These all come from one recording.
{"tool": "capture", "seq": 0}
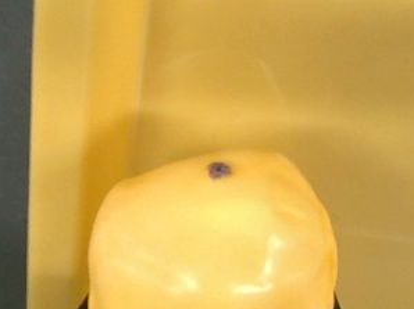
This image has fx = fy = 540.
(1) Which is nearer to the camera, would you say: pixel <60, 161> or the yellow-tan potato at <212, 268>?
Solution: yellow-tan potato at <212, 268>
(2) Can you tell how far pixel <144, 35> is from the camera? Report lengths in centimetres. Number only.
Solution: 15.5
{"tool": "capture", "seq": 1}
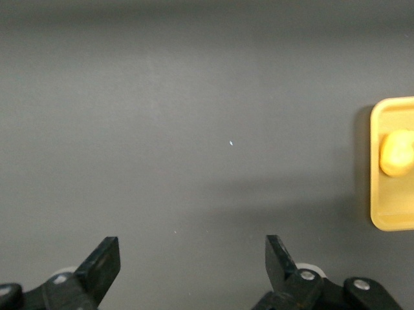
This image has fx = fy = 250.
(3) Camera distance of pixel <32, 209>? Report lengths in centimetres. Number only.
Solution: 52.3
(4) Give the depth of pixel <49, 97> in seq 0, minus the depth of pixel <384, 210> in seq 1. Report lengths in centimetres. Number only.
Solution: -37.8
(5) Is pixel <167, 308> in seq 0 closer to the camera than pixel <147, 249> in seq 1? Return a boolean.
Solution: True
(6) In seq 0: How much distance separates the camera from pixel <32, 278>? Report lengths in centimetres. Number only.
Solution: 16.6
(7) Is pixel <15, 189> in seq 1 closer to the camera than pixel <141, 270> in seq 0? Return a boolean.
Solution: False
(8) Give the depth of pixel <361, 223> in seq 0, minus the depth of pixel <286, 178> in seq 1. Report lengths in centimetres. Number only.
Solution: -33.6
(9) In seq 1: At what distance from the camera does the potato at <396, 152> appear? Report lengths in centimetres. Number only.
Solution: 46.8
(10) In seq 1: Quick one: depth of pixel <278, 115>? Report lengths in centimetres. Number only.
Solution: 50.5
